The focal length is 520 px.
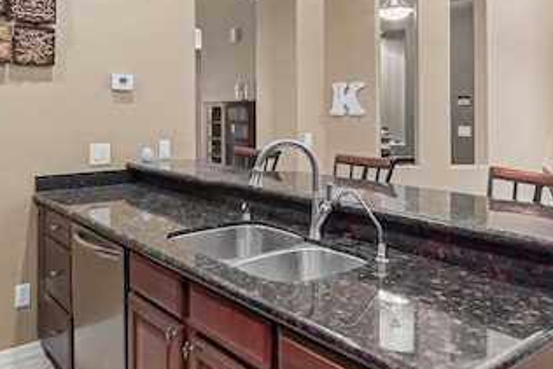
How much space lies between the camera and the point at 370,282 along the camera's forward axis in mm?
1580

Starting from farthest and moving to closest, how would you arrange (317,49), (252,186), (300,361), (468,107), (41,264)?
(468,107), (317,49), (41,264), (252,186), (300,361)

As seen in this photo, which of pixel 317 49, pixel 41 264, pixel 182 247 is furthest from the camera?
pixel 317 49

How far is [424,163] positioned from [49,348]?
319cm

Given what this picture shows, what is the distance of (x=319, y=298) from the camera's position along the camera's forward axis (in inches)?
56.8

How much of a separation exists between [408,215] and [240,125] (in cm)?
425

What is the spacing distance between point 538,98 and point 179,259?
4.28 m

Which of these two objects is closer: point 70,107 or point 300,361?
point 300,361

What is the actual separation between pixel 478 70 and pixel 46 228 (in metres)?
3.75

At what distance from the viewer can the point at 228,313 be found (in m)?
1.57

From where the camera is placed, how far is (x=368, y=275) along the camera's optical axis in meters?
1.64

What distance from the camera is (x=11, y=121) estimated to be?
9.36 feet

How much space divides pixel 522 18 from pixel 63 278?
4.33 metres

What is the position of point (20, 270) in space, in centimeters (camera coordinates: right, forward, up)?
(-146, 302, -47)

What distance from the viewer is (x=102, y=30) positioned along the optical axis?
310 cm

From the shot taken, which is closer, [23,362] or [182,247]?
[182,247]

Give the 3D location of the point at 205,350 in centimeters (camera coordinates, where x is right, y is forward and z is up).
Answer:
(-22, 168, -50)

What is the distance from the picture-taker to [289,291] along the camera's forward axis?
1484 mm

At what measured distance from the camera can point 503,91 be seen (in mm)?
4637

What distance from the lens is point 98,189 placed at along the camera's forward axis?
3136mm

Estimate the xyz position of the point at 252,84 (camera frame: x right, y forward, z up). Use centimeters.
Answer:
(-31, 660, 130)

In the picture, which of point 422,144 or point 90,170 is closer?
point 90,170

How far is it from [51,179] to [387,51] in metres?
5.40
